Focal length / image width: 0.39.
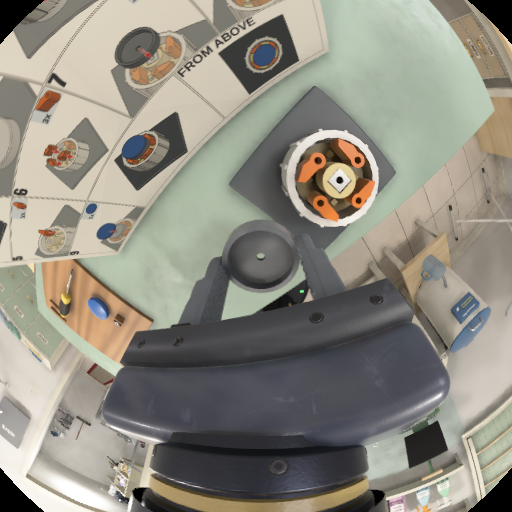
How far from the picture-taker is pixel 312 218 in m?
0.185

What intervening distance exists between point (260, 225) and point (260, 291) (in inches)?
2.20

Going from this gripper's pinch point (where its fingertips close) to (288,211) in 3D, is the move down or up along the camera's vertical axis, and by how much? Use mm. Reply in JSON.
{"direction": "up", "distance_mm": 54}

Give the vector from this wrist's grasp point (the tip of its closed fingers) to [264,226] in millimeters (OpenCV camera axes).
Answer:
(2, -20, -22)

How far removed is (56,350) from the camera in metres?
0.877

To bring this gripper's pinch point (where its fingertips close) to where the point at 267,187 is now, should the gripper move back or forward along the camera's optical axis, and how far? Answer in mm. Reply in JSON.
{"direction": "forward", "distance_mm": 64}

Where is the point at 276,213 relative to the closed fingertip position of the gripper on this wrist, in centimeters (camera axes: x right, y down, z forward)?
(2.1, -5.1, 7.9)

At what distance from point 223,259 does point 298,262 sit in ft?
0.183

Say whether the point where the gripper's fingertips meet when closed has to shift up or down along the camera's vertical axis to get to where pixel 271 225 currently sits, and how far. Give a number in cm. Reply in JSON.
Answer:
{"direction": "up", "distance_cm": 2.1}

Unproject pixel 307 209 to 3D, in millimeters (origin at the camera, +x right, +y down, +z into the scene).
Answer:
(49, -44, 181)

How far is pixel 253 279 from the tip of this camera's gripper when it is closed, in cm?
2.2

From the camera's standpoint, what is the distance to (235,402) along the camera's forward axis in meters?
0.040

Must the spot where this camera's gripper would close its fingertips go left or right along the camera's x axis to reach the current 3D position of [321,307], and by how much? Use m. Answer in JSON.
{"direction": "right", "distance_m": 0.018}

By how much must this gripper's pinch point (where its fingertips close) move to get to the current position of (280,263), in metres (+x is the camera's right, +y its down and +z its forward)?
(0.015, 0.005, 0.001)

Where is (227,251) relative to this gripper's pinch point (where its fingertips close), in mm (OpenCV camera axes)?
(-24, -4, -12)

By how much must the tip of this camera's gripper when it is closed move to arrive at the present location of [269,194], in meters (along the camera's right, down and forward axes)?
(0.012, -0.072, 0.068)

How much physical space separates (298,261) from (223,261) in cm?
5.6

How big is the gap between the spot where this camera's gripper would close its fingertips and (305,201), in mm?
89

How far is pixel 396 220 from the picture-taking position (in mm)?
1114

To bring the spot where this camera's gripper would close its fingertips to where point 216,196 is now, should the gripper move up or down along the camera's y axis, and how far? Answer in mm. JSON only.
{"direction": "up", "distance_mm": 75}
